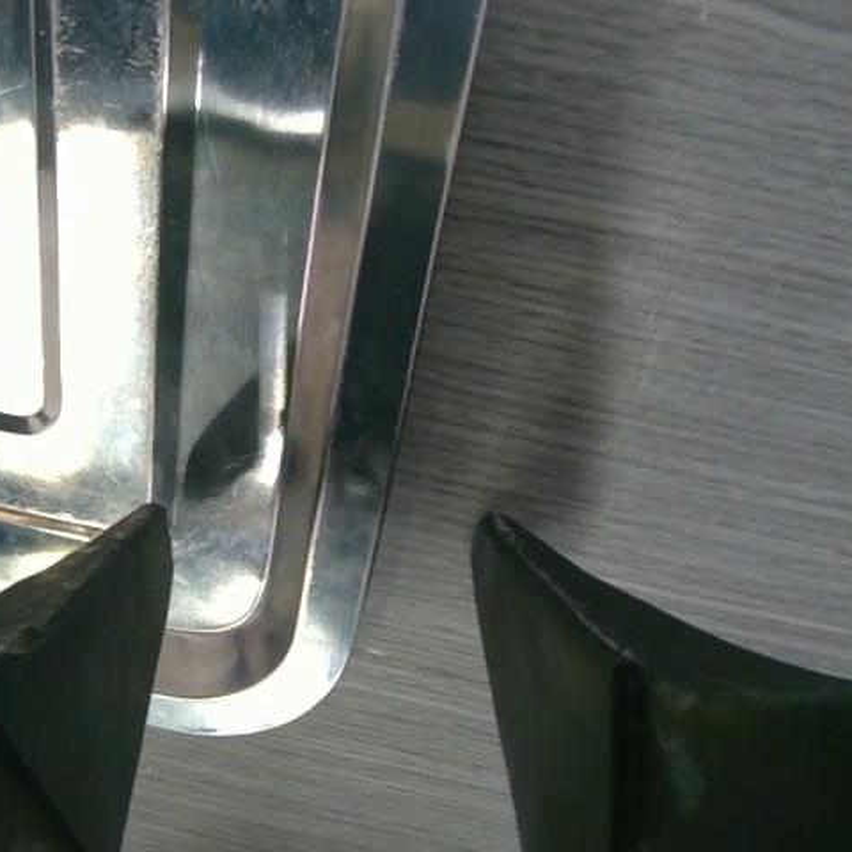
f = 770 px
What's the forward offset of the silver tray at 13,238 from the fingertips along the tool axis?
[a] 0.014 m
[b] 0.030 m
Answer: b
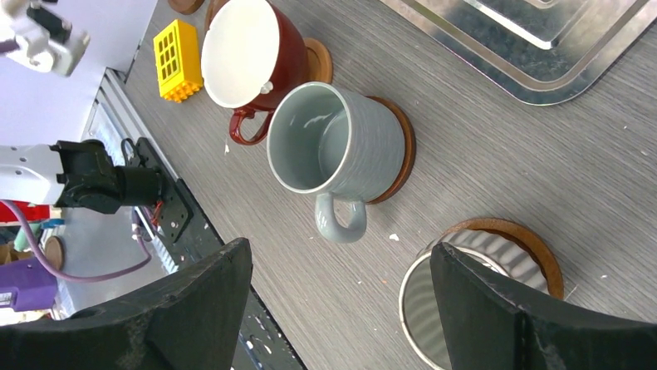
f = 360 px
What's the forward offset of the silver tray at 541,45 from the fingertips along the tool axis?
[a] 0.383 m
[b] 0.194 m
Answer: b
